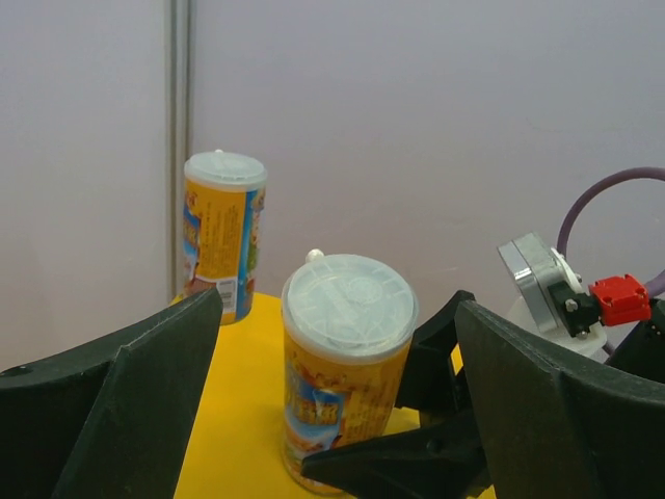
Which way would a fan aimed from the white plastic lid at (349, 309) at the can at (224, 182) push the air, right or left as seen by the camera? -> Left
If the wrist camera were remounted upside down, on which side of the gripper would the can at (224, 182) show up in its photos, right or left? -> Right
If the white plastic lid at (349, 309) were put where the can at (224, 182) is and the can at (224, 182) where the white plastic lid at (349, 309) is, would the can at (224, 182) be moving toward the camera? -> Yes
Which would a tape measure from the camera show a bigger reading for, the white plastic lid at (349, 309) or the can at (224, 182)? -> The can
